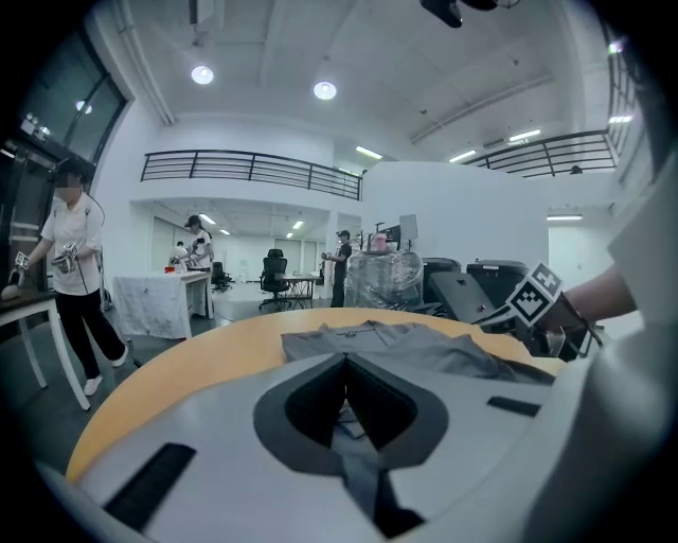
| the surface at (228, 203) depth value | 3.33 m |
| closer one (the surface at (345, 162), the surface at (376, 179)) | the surface at (376, 179) |
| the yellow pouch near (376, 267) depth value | not found |
